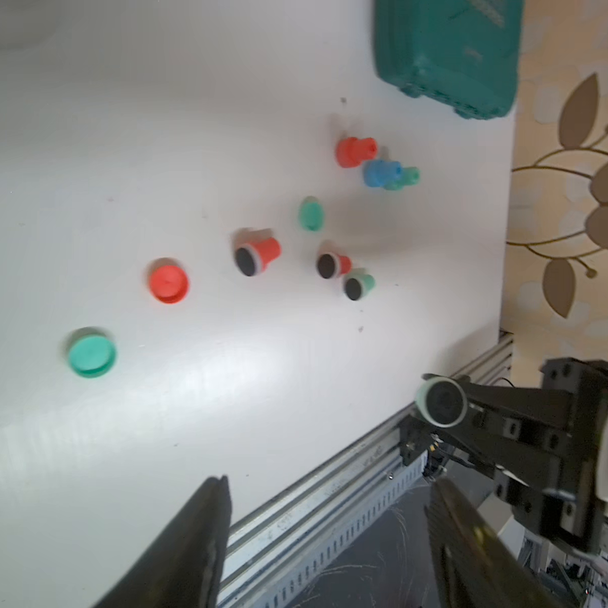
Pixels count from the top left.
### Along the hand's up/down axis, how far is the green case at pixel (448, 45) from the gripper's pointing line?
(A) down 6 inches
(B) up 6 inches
B

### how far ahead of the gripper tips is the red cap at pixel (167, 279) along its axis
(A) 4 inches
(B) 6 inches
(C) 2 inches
B

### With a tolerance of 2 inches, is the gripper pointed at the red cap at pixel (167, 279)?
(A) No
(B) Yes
A

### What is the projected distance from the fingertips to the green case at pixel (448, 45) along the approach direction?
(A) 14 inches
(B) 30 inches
A

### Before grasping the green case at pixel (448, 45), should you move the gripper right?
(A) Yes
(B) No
A

